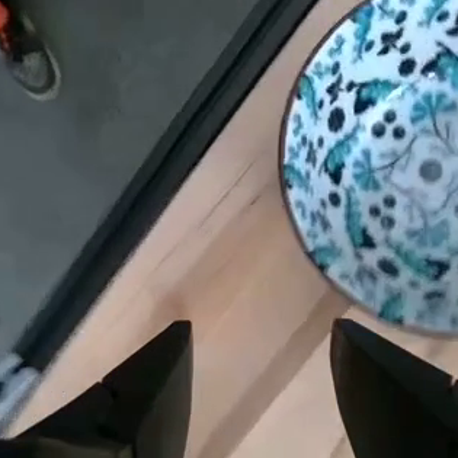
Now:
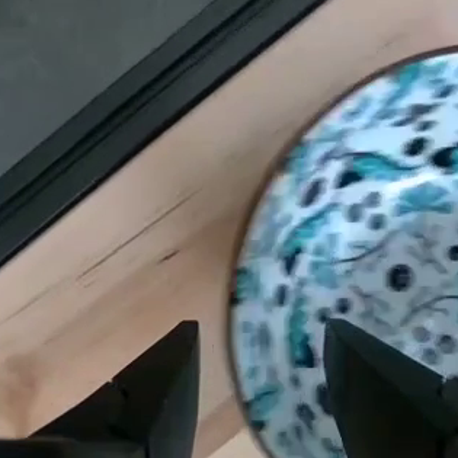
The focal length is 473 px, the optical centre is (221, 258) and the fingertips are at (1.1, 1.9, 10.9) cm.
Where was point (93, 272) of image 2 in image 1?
[208, 220]
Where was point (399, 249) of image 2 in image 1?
[423, 148]
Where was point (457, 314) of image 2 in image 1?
out of view
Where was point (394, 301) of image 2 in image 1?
[431, 190]
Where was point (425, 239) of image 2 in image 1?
[442, 135]
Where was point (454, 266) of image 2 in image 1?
out of view
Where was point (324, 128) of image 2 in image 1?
[319, 64]
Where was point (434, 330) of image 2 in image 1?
out of view
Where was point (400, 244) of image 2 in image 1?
[423, 144]
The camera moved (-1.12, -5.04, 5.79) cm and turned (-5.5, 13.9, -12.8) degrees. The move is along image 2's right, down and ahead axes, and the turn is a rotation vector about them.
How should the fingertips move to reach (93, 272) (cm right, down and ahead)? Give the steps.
Same point in image 1: (208, 220)
Lens distortion: small
Corrected for the turn = (208, 220) rotated by (5.5, -13.9, 12.8) degrees = (105, 157)
Parallax in y = 157 - 272 = -115 px
Pixels from centre = 157 - 258 = -101 px
Depth = (focal length * move down - pixels from centre * move ahead) / parallax = (473 * (-5.04) - (-101) * 5.79) / (-115) = (-2383.92 - (-584.79)) / (-115) = -1799.13 / (-115) = 15.6 cm
Right of the camera = (x - centre x) * depth / focal length = (93 - 221) * 15.6 / 473 = -4.2 cm
Down from the camera = (y - centre y) * depth / focal length = (272 - 258) * 15.6 / 473 = 0.5 cm
Offset = (right, down, depth) - fingertips = (-4.2, 0.5, 15.6) - (1.1, 1.9, 10.9) = (-5.3, -1.4, 4.7) cm
Would the fingertips close on that exact spot? no
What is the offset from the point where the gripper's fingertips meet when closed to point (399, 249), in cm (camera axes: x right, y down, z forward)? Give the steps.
Same point in image 1: (423, 148)
Lens distortion: small
Corrected for the turn = (423, 148) rotated by (5.5, -13.9, 12.8) degrees = (324, 142)
Parallax in y = 142 - 249 = -107 px
Pixels from centre = 142 - 258 = -116 px
Depth = (focal length * move down - pixels from centre * move ahead) / parallax = (473 * (-5.04) - (-116) * 5.79) / (-107) = (-2383.92 - (-671.64)) / (-107) = -1712.28 / (-107) = 16.0 cm
Right of the camera = (x - centre x) * depth / focal length = (399 - 221) * 16.0 / 473 = 6.0 cm
Down from the camera = (y - centre y) * depth / focal length = (249 - 258) * 16.0 / 473 = -0.3 cm
Offset = (right, down, depth) - fingertips = (6.0, -0.3, 16.0) - (1.1, 1.9, 10.9) = (4.9, -2.2, 5.1) cm
Would the fingertips close on that exact spot? no
